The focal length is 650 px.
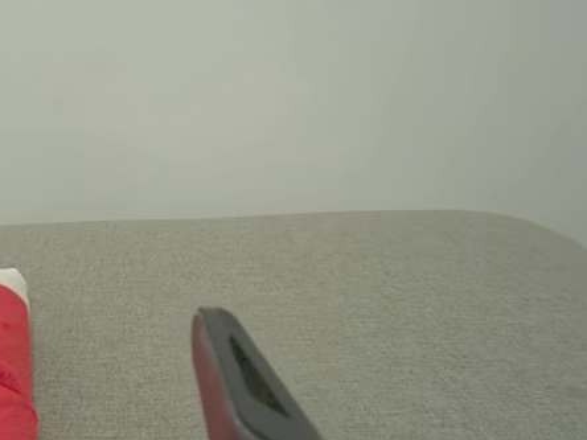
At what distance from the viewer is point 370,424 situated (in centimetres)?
28.5

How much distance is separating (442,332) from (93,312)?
0.181 metres

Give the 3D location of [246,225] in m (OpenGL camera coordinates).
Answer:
(-0.034, -0.003, -0.481)

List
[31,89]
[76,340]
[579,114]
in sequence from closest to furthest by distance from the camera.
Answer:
[76,340] < [31,89] < [579,114]

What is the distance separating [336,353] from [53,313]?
5.78 inches

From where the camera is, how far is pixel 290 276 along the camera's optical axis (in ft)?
1.323

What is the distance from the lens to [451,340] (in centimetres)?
35.8

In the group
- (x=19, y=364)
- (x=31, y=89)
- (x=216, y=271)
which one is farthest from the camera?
(x=31, y=89)

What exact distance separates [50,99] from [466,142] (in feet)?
1.355

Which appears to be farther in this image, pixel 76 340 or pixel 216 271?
pixel 216 271

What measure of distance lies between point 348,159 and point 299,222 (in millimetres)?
218

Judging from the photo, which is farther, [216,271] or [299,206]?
[299,206]

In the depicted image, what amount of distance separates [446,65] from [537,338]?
1.257 feet

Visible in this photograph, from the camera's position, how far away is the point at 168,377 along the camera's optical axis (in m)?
0.290

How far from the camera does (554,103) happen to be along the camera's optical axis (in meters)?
0.742

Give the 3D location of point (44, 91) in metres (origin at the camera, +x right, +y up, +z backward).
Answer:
(-0.232, 0.127, -0.596)

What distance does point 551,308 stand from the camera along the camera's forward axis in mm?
411

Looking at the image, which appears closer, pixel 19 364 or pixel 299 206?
pixel 19 364

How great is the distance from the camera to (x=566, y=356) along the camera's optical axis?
36.2 cm

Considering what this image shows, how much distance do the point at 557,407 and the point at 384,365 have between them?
2.87 inches

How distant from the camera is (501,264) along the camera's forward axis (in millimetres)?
466

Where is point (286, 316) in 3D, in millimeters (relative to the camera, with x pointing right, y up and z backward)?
(-4, -51, -356)

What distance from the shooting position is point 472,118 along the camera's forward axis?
724 mm
